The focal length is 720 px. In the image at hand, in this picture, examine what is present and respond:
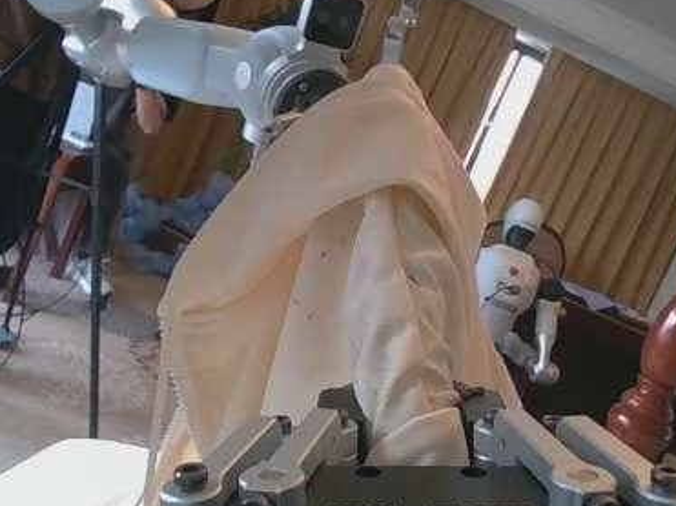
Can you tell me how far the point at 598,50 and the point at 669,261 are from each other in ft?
5.838

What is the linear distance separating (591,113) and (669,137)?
62.3cm

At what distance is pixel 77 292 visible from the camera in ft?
9.716

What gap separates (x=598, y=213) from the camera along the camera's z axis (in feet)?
17.387

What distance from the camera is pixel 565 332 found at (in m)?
3.288

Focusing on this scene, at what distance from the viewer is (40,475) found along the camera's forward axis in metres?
0.701

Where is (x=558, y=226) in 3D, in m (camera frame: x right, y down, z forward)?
(1.650, -0.196, 5.264)

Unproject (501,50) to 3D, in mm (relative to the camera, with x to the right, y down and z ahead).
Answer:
(1211, -1498, 5179)

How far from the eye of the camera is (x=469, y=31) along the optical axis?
5161 mm

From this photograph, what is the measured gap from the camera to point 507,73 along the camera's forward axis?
5.201 meters

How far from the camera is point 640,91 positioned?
518.0cm

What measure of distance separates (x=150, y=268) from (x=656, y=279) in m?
3.764

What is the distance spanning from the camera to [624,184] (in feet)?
17.279

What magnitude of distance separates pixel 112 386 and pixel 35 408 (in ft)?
1.279

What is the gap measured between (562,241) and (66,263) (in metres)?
3.558

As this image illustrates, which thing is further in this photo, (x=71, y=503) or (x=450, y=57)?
(x=450, y=57)

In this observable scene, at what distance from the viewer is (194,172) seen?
188.34 inches

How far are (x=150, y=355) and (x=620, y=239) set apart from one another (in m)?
3.876

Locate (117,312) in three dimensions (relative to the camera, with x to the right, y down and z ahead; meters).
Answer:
(-0.923, 0.249, 3.039)
